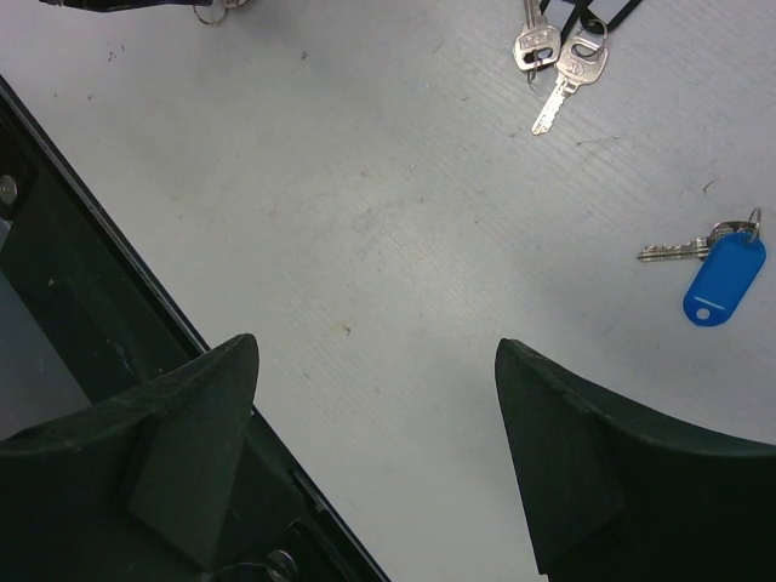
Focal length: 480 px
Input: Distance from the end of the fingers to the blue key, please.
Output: 7.5 inches
